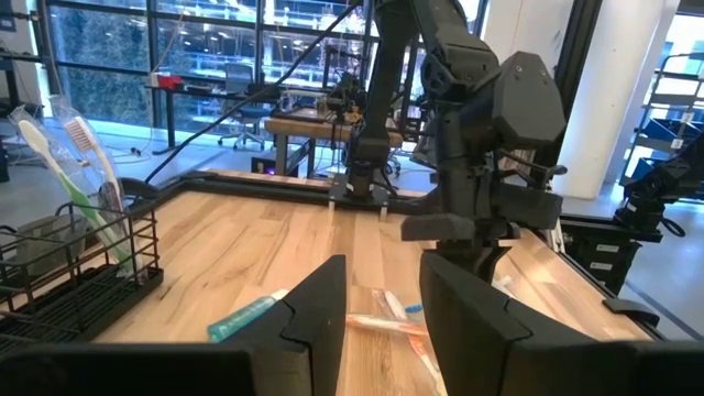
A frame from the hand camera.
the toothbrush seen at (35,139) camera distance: 31.8 cm
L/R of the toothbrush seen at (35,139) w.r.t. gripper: left
